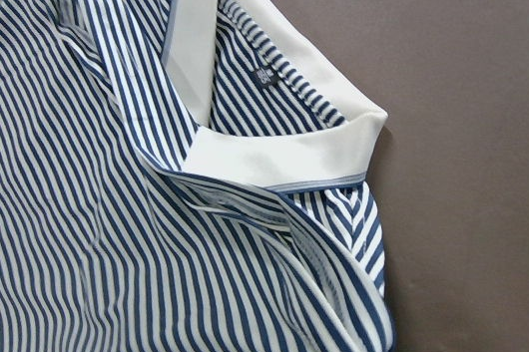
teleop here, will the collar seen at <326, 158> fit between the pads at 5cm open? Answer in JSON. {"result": false}
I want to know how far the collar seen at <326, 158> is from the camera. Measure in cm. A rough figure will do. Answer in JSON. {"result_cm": 27}
